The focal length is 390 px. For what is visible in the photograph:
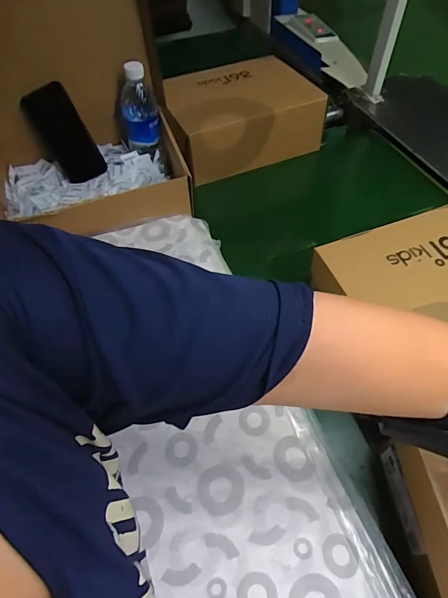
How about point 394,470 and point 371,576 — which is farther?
point 394,470

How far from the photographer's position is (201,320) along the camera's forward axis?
0.714 ft

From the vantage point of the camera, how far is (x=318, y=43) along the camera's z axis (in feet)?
3.441

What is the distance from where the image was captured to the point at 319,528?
0.379 metres

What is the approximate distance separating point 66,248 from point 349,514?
378mm

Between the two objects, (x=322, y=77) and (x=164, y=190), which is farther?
(x=322, y=77)

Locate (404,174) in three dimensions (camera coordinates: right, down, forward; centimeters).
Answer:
(37.1, -25.4, 79.6)

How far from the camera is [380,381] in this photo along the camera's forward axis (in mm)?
250

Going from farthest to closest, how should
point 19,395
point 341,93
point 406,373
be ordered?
point 341,93
point 406,373
point 19,395

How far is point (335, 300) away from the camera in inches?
9.81

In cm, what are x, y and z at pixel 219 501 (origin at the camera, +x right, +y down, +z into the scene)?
(-0.4, 20.4, 39.2)

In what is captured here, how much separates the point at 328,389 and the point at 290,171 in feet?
2.178

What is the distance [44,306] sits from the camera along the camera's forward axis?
0.597 feet

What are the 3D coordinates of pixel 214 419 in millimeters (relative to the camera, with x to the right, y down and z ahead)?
(-11, 137, 445)

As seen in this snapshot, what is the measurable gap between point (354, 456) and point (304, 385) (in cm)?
30.0

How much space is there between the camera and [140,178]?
655 millimetres

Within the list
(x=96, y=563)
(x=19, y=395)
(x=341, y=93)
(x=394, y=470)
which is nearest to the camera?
(x=19, y=395)

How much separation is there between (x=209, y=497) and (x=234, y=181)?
604mm

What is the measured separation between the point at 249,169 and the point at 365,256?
0.369 metres

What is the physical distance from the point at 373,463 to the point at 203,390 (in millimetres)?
374

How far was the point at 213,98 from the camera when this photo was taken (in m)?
0.691

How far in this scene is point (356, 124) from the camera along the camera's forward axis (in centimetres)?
95.9

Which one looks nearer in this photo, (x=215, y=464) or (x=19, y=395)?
(x=19, y=395)
